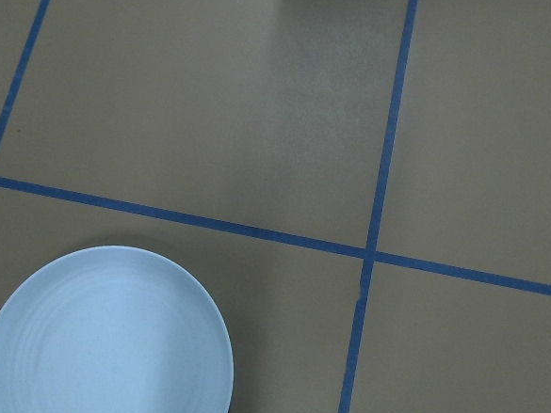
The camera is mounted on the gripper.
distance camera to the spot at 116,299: 42.2cm
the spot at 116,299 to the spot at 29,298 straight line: 7.8cm
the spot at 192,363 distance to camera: 41.1cm
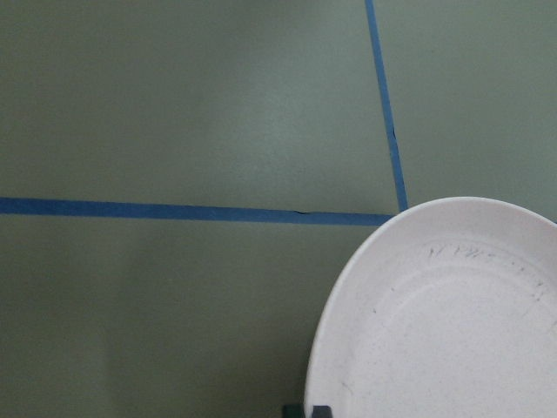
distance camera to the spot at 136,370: 23.8cm
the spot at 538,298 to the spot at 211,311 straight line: 20.3cm
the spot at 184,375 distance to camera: 24.8cm
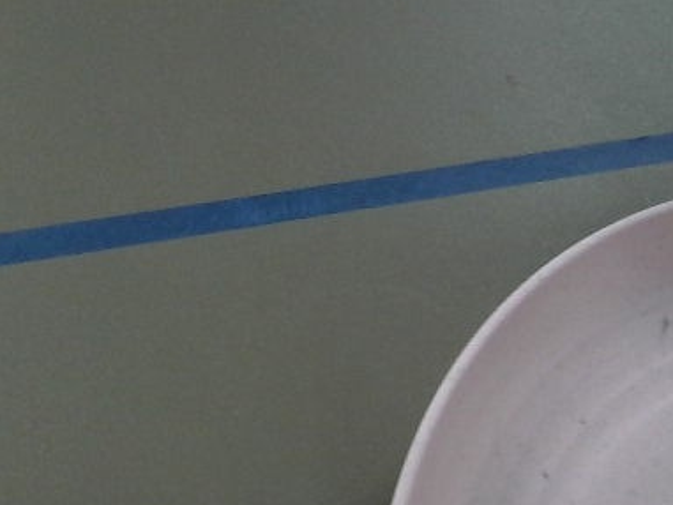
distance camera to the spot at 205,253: 22.3cm
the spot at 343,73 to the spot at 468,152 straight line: 4.6cm
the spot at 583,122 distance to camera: 24.7cm
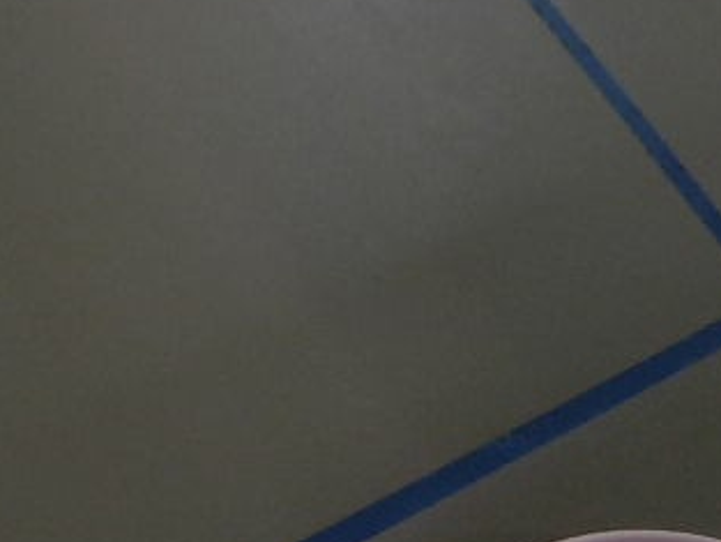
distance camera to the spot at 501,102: 48.0cm
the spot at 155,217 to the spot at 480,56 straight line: 16.9cm
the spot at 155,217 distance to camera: 42.6cm
